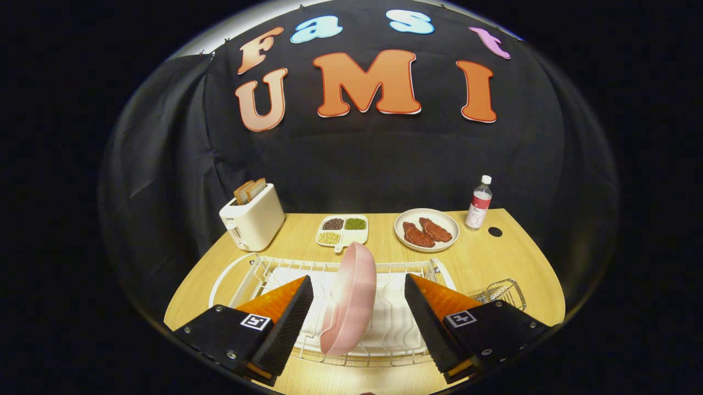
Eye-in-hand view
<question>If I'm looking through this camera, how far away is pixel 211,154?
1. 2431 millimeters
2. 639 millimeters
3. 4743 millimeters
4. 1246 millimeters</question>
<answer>2</answer>
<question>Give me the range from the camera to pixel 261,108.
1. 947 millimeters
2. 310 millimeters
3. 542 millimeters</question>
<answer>3</answer>
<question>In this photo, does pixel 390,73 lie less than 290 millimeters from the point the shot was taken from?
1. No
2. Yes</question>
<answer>1</answer>
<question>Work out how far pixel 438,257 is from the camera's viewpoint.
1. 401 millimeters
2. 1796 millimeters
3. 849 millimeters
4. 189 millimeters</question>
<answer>1</answer>
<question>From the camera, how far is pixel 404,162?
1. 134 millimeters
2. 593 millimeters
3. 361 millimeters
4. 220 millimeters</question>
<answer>2</answer>
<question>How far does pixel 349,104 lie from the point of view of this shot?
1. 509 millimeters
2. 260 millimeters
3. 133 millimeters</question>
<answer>1</answer>
